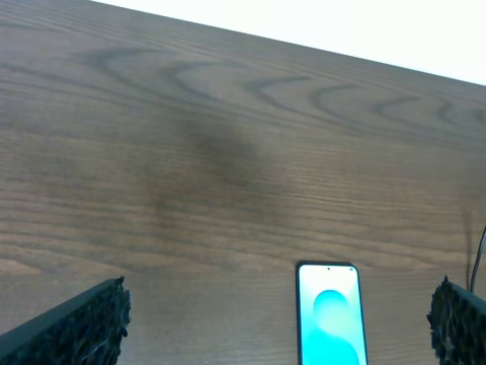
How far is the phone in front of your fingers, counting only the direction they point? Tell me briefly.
Roughly 207 millimeters.
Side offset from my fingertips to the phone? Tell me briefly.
51 millimeters right.
